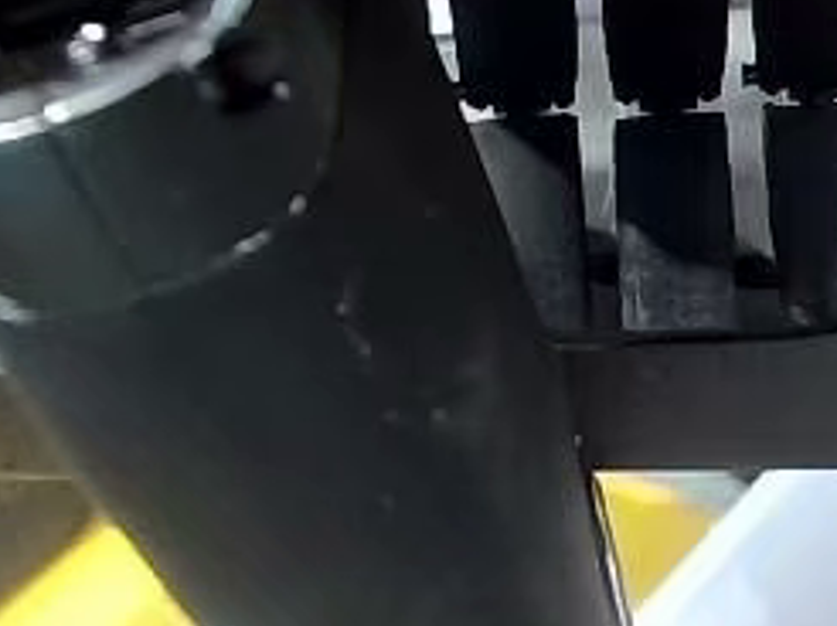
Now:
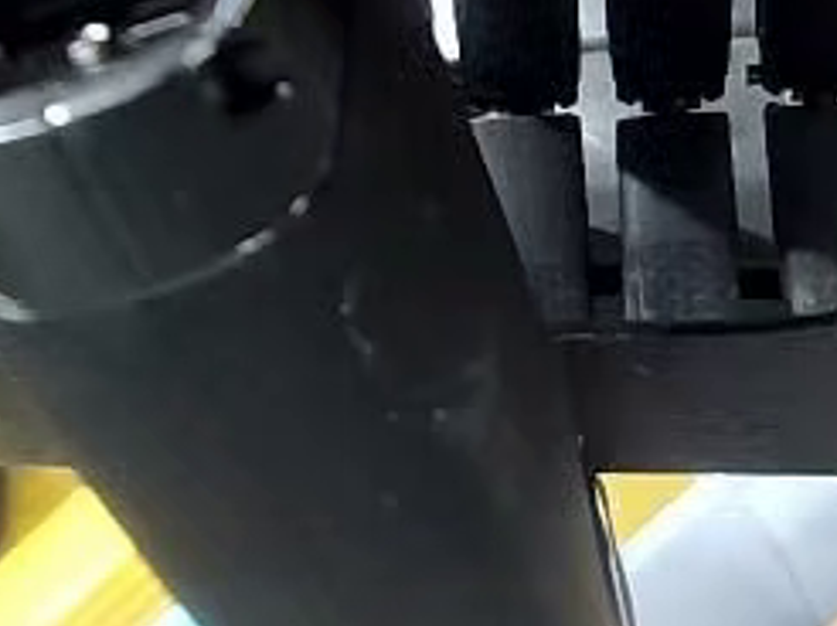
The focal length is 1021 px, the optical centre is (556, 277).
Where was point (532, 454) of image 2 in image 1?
on the gripper
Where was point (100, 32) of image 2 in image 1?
on the gripper
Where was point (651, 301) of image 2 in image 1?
on the gripper
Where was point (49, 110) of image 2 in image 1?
on the gripper
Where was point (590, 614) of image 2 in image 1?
on the gripper
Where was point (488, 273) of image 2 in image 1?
on the gripper
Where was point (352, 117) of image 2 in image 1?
on the gripper
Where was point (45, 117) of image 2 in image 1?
on the gripper
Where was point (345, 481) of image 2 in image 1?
on the gripper
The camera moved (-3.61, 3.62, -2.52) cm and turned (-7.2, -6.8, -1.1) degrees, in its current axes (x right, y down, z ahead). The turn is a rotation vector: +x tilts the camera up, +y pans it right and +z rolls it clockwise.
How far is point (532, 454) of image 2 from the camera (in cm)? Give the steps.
Same point in image 1: it moves with the camera, so can't triangulate
Depth ≈ 7.0 cm
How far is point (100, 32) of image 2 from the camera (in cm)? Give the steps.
Same point in image 1: it moves with the camera, so can't triangulate
Depth ≈ 5.8 cm
